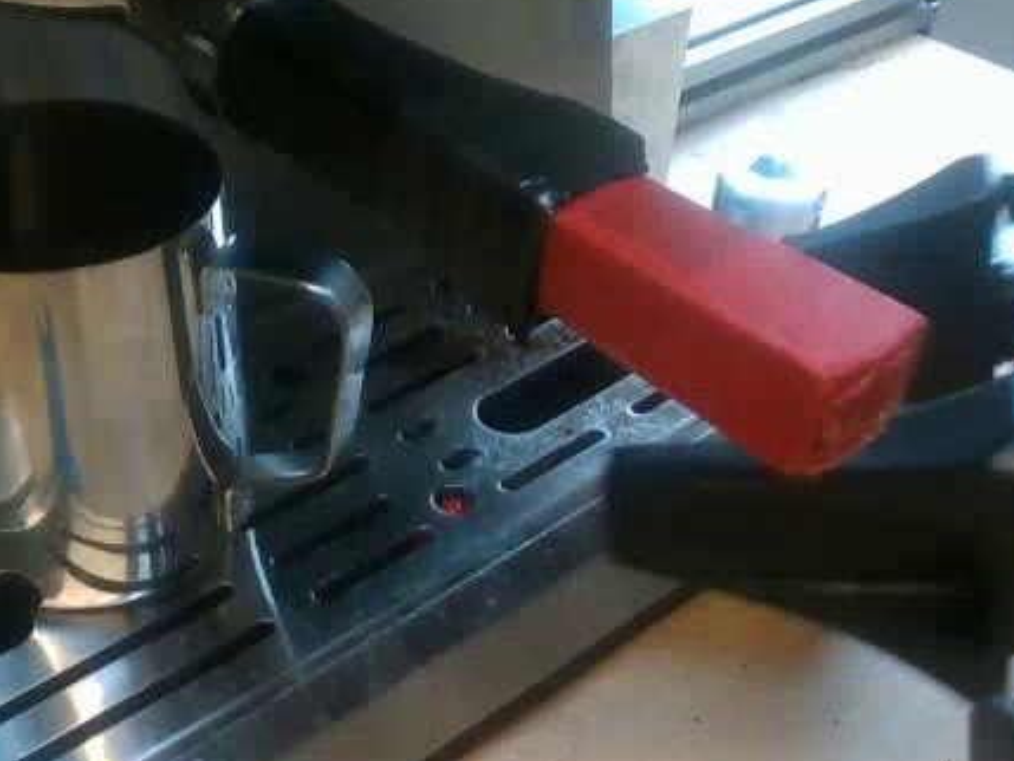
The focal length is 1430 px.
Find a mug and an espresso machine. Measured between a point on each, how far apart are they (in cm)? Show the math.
Mug: pixel (65, 272), depth ≈ 27.1 cm
Espresso machine: pixel (86, 757), depth ≈ 29.4 cm
Gap across the image ≈ 9.6 cm
Depth gap = 29.4 - 27.1 = 2.3 cm
Distance = sqrt(gap across the image^2 + depth gap^2) = sqrt(9.6^2 + 2.3^2) = 9.9 cm
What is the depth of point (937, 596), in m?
0.24
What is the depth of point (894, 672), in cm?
39.0
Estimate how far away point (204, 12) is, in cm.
23.8
